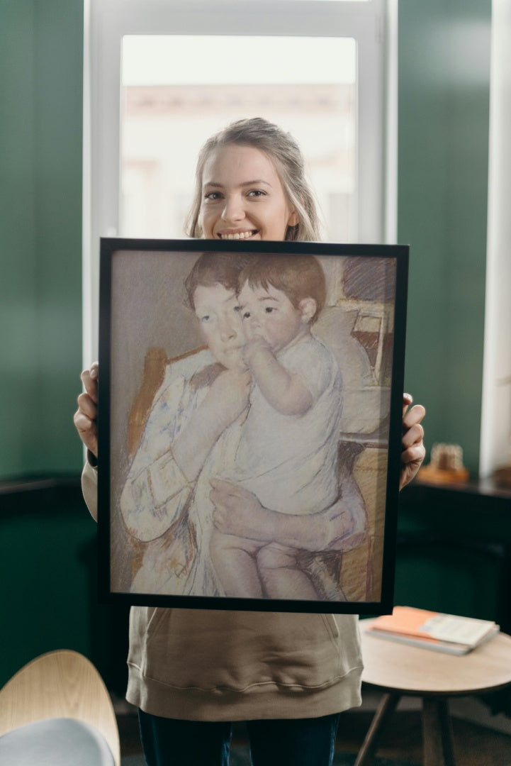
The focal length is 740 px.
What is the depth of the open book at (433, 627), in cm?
195.5
